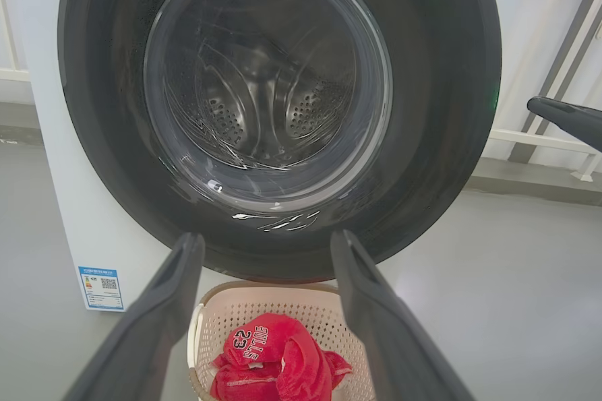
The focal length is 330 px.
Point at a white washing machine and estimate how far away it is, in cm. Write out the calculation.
Location: (262, 54)
Opposite edges: (42, 131), (487, 131)
Apparent size = 487 - 42 = 445 px
True size ≈ 55.3 cm
Distance = focal length · true size / apparent size = 330 · 55.3 / 445 = 41.0 cm
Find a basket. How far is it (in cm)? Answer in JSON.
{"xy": [238, 301], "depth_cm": 59.5}
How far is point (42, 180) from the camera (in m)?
1.05
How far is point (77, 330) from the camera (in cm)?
61.6
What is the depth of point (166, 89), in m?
0.45
